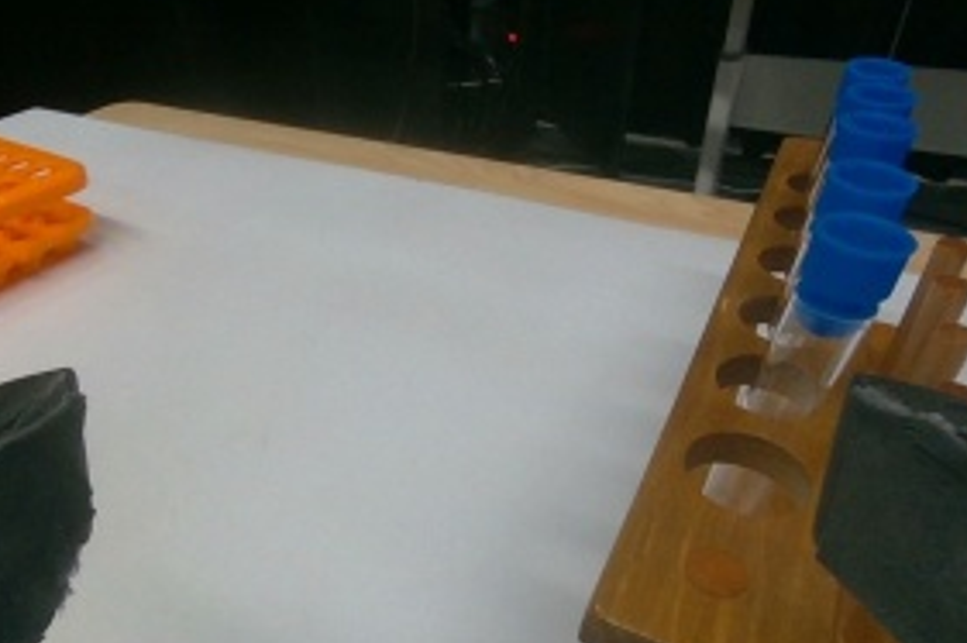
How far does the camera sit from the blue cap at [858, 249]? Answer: 0.134 m
